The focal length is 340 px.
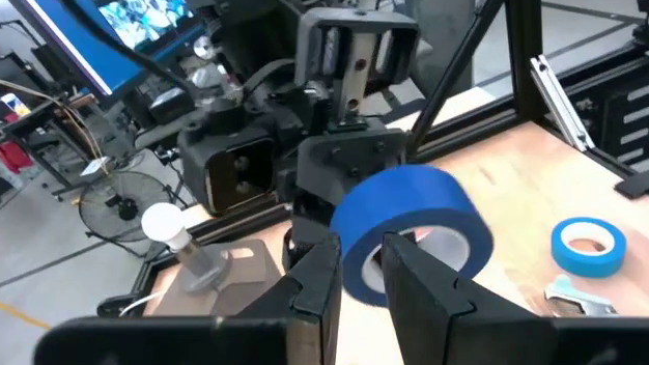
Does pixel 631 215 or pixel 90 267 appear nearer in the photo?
pixel 631 215

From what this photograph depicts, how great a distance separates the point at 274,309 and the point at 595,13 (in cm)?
340.7

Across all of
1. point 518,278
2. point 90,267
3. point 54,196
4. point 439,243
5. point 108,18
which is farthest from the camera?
point 54,196

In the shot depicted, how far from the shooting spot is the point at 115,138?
408.9 centimetres

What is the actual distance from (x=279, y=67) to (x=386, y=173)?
0.371 feet

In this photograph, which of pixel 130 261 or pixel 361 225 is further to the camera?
pixel 130 261

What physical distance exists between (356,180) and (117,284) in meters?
2.58

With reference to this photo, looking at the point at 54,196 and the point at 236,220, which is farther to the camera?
the point at 54,196

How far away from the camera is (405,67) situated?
167 mm

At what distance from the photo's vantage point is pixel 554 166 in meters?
0.46

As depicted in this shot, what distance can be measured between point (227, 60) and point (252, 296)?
0.36m

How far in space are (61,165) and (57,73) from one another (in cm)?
103.8

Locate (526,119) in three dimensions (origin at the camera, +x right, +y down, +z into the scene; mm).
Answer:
(335, -104, 550)

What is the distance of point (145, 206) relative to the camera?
2.32 meters

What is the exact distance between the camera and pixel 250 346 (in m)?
0.04

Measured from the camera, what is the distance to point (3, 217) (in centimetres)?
437.1

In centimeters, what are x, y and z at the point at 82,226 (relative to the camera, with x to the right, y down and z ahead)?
(-230.3, 41.9, 318.5)

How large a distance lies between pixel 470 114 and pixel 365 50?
502 mm

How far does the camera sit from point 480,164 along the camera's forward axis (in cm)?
51.9

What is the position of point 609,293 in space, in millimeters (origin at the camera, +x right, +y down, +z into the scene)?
(272, 106, 313)

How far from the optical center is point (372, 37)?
6.02 inches

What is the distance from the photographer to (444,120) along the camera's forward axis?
631 millimetres

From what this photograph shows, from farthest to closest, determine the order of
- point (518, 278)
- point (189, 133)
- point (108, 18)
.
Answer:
point (108, 18) > point (518, 278) > point (189, 133)
